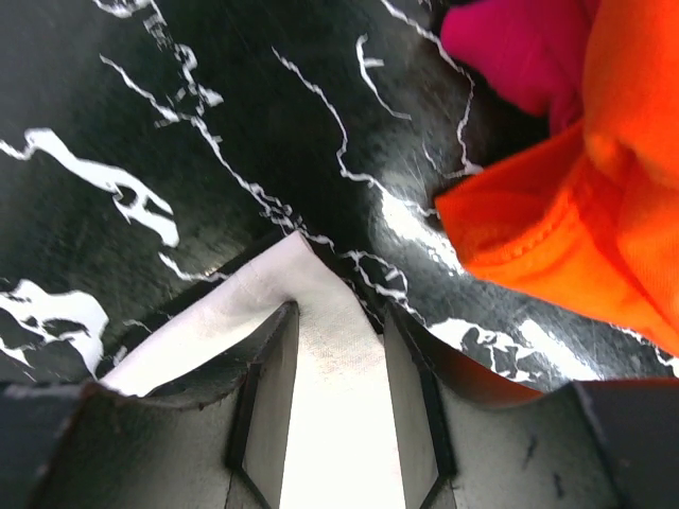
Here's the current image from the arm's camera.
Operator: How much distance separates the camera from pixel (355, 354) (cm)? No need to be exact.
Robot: 16
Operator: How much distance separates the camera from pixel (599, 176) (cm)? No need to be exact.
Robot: 10
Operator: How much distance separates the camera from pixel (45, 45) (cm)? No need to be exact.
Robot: 11
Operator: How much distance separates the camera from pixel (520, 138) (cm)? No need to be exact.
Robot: 14
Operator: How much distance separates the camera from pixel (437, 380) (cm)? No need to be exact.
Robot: 8
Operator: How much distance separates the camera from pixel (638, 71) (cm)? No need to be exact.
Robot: 6
